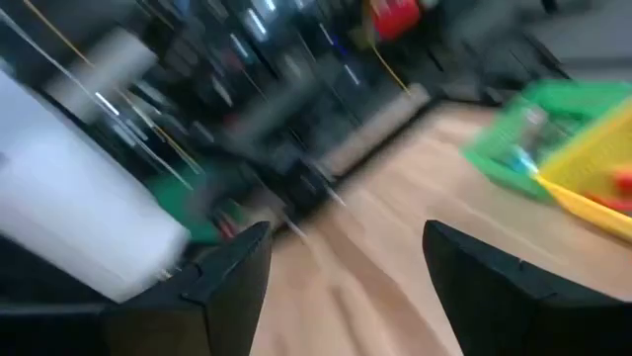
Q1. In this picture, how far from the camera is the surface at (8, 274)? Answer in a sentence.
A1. The z-distance from the camera to the surface at (8, 274) is 60.2 centimeters.

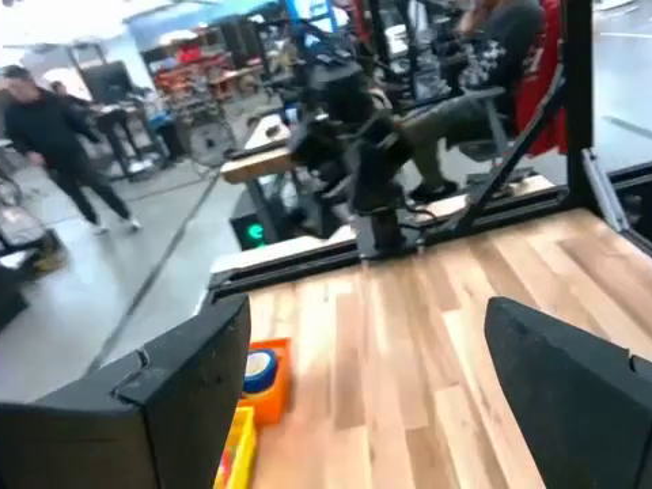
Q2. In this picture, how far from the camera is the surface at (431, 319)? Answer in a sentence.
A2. The z-distance from the camera to the surface at (431, 319) is 66.1 centimeters.

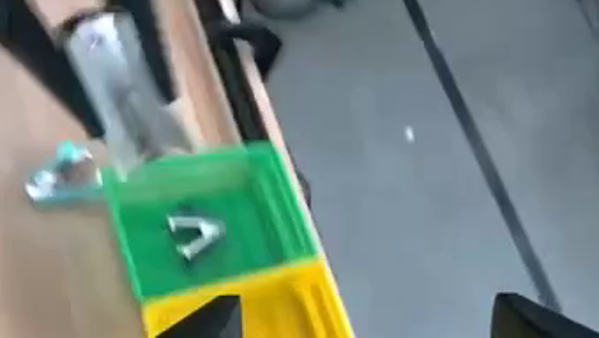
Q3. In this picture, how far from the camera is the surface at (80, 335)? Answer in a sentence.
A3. The z-distance from the camera to the surface at (80, 335) is 42.6 centimeters.

